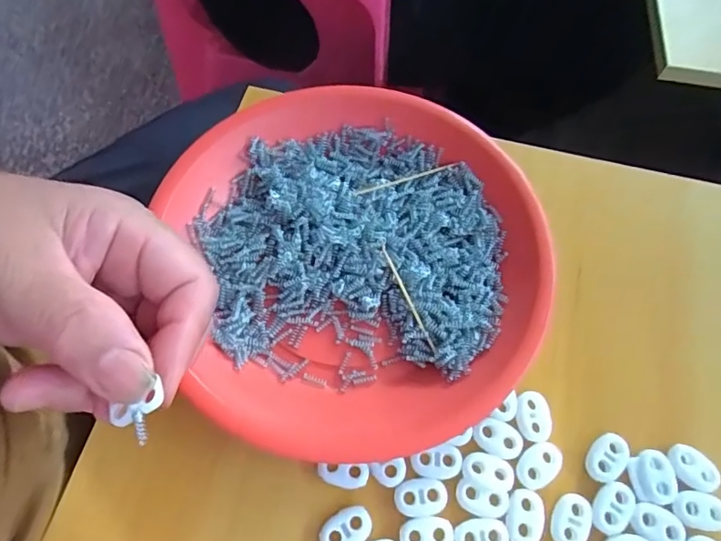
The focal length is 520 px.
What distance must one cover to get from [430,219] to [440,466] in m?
0.121

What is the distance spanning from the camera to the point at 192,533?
21.6 centimetres

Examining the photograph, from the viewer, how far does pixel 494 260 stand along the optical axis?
26.0 centimetres

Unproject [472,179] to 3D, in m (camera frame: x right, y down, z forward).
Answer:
(0.060, -0.048, 0.275)

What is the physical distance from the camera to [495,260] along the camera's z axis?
261 millimetres

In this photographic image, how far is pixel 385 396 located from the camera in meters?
0.236

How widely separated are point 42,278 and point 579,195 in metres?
0.297

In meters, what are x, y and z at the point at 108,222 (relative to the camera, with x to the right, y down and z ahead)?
(-0.084, -0.016, 0.173)

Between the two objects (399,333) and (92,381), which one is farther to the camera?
(399,333)

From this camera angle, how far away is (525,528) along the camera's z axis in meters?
0.217

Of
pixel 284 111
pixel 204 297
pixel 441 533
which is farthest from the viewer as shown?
pixel 284 111

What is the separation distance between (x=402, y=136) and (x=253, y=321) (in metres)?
0.130

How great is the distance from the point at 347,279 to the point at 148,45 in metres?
1.069

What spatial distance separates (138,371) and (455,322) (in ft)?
0.462

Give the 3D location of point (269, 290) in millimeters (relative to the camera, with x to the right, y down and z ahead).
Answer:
(-45, 10, 258)

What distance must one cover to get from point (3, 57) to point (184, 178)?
114.5 cm

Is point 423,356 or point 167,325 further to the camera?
point 423,356

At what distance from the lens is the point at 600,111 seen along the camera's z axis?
73.3cm

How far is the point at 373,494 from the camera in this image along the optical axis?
0.735 feet

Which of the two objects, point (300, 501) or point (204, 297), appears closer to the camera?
point (204, 297)

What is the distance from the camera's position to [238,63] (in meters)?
0.636

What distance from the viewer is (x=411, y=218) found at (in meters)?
0.271

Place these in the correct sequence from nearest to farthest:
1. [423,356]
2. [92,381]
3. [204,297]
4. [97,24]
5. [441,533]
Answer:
[92,381] → [204,297] → [441,533] → [423,356] → [97,24]
